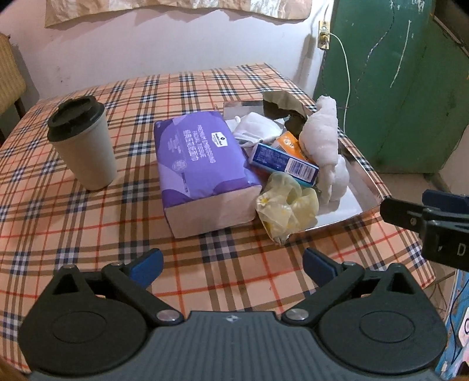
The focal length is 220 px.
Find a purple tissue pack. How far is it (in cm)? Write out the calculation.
Pixel: (199, 163)
Edge pixels: (159, 182), (247, 161)
Size in the image = sqrt((247 - 159)**2 + (182 - 161)**2) = 90 px
True size ~ 9.0 cm
Distance from the camera = focal length * true size / size in the image = 220 * 9.0 / 90 = 22.0 cm
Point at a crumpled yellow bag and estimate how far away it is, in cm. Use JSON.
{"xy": [283, 206], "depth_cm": 20.9}
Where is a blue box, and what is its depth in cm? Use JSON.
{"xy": [283, 161], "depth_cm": 22.2}
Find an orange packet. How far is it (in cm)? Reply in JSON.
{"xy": [289, 144], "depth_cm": 27.7}
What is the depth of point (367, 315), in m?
0.052
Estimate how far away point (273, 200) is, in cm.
21.1
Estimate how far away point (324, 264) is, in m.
0.104
